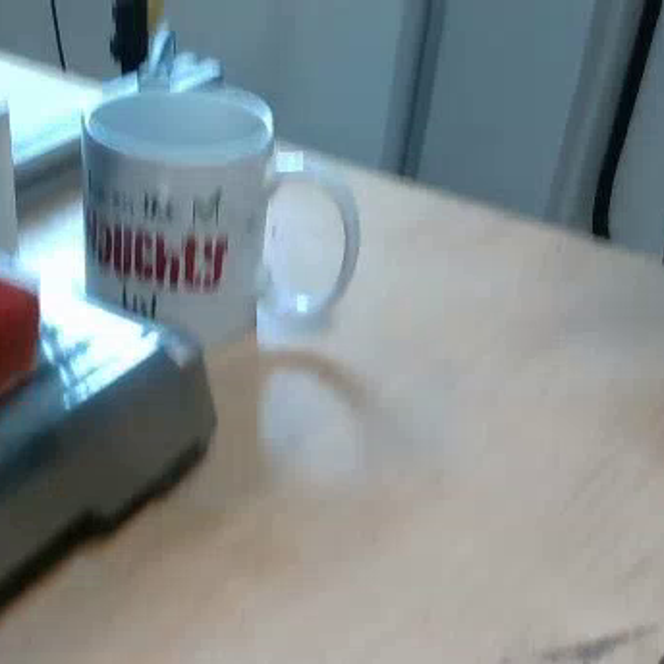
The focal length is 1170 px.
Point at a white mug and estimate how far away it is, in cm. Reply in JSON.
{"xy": [184, 172], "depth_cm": 47.1}
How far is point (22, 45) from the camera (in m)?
1.383
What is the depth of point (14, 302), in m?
0.170
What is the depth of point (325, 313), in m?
0.566
